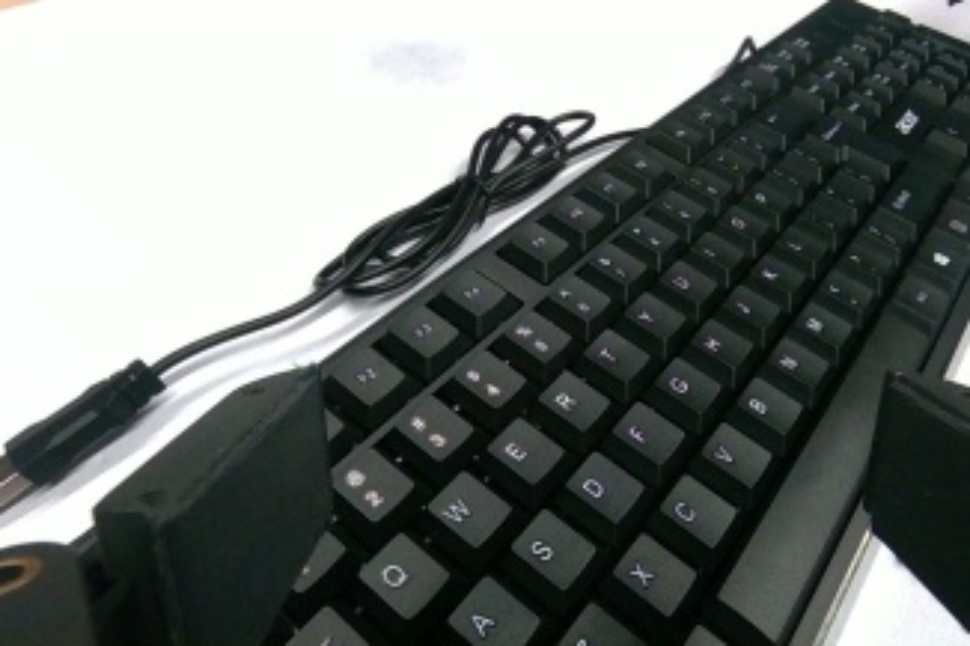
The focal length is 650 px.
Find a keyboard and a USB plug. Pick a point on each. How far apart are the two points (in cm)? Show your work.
Keyboard: pixel (599, 406), depth: about 15.9 cm
USB plug: pixel (60, 439), depth: about 15.0 cm
Difference across the image: about 12.7 cm
Depth difference = 15.9 - 15.0 = 0.9 cm
Straight-line distance = sqrt(difference across the image^2 + depth difference^2) = sqrt(12.7^2 + 0.9^2) = 12.7 cm
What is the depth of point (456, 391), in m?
0.158
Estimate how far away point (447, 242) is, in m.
0.208
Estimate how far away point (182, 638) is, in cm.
6.2
